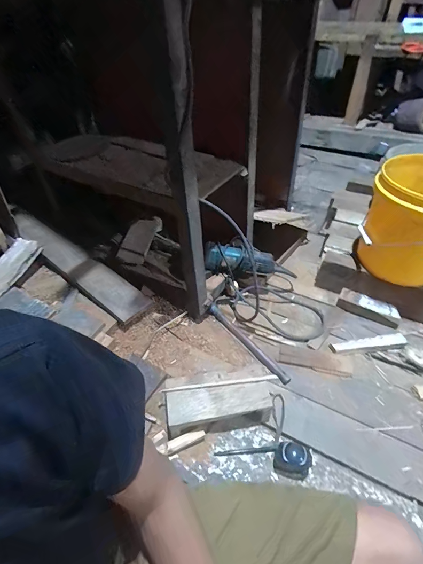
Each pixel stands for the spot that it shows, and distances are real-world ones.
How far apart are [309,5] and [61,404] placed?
992 mm

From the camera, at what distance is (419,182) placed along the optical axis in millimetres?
849

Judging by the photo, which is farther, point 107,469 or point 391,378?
point 391,378

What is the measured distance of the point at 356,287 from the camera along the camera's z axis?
927 mm

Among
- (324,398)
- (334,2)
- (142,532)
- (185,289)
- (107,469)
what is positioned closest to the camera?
(107,469)

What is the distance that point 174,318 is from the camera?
0.88 metres

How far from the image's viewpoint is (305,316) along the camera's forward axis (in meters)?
0.92

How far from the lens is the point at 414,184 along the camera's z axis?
2.808 feet

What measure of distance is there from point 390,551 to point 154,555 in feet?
0.99

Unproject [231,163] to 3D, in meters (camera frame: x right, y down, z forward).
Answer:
(0.050, -0.295, 0.767)

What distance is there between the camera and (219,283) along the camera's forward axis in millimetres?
916

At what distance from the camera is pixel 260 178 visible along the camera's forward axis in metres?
1.26

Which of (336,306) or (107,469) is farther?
(336,306)

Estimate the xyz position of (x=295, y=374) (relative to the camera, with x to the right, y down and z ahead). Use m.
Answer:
(0.210, 0.233, 0.775)

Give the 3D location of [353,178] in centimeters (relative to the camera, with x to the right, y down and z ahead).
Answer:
(70.2, -51.0, 152.0)

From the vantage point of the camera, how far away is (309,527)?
1.362ft

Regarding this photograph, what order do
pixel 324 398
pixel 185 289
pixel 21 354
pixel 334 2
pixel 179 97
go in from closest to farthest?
pixel 21 354, pixel 179 97, pixel 324 398, pixel 185 289, pixel 334 2

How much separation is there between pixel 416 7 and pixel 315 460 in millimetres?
2418

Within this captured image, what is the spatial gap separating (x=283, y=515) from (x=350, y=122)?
1872mm

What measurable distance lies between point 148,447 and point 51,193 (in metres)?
1.11

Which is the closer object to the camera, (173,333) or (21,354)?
(21,354)

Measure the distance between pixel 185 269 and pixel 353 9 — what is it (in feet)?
6.38

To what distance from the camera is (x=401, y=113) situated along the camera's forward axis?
157.0cm
